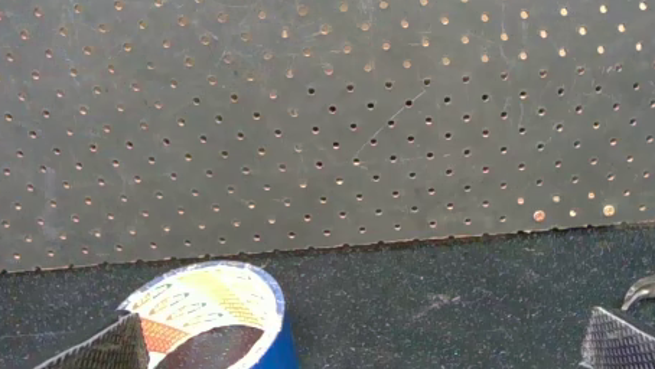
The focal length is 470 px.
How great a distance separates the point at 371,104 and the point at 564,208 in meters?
0.160

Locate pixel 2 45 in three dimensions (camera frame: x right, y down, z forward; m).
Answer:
(-0.211, -0.091, 0.321)

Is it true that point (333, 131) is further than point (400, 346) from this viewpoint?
Yes

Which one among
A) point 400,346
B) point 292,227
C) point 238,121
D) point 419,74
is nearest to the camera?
point 400,346

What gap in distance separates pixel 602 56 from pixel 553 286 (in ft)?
0.502

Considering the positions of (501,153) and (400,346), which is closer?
(400,346)

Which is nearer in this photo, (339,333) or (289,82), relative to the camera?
(339,333)

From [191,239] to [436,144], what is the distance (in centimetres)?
19.3

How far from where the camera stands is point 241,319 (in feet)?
0.964

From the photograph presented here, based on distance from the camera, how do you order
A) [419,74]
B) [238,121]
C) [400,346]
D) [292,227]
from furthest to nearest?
[292,227] > [238,121] > [419,74] > [400,346]

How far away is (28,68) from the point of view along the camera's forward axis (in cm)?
32.5

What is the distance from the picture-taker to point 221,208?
350mm

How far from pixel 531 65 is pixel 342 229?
0.173m

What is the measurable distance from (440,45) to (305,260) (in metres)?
0.177

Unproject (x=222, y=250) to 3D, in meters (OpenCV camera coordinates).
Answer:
(-0.077, 0.049, 0.363)

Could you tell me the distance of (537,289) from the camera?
0.297 metres

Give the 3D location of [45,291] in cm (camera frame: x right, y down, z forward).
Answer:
(-20.1, 7.7, 35.6)

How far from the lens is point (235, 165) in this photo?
1.107ft

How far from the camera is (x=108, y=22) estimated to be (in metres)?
0.310

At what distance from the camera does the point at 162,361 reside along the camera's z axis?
29.0 cm

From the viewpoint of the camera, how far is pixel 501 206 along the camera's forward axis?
0.334m

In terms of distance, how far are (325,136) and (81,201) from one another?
0.184 meters

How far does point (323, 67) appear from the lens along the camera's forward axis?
308mm
